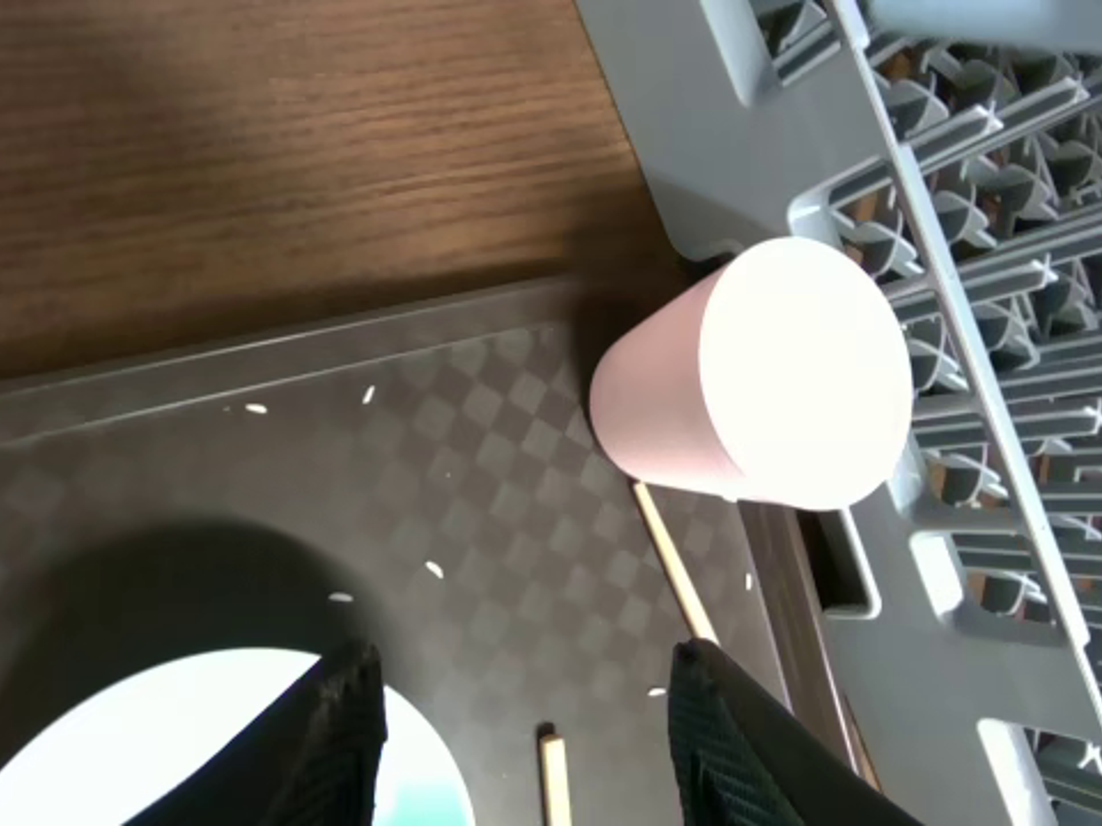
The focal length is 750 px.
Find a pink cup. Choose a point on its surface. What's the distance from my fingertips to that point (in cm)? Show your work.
Where the fingertips would meet: at (523, 678), depth: about 9.5 cm
Pink cup: at (751, 388), depth: about 20.0 cm
Forward = object depth - fingertip depth = 20.0 - 9.5 = 10.5 cm
Right of the fingertips: about 6.0 cm
Down from the fingertips: about -4.0 cm
Distance = sqrt(forward^2 + right^2 + down^2) = sqrt(10.5^2 + 6.0^2 + (-4.0)^2) = 12.7 cm
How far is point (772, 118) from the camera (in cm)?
23.6
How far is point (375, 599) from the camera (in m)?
0.235
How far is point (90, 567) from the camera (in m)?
0.205
